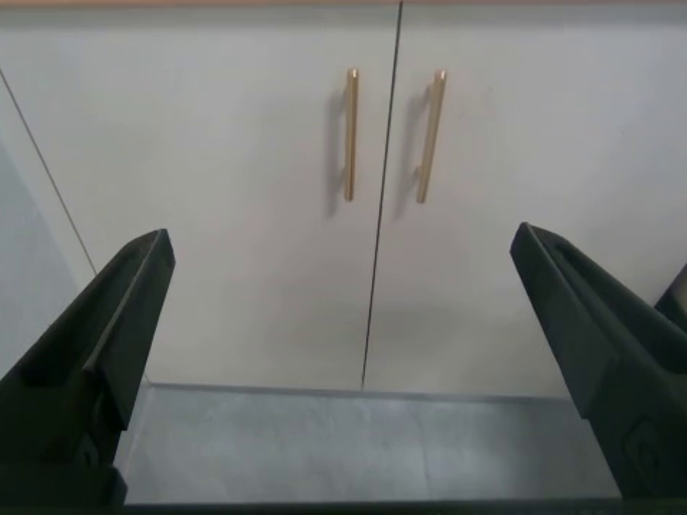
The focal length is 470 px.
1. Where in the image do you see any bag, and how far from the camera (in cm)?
No bag in view, so I can't say.
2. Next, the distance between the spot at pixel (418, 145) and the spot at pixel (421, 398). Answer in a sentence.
Between the spot at pixel (418, 145) and the spot at pixel (421, 398), the distance is 59.4 cm.
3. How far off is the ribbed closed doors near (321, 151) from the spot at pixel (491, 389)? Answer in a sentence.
The camera can't see the ribbed closed doors from here.
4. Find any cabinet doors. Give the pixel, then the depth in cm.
(392, 186), 51.3 cm
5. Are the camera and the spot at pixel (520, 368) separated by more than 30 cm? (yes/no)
yes
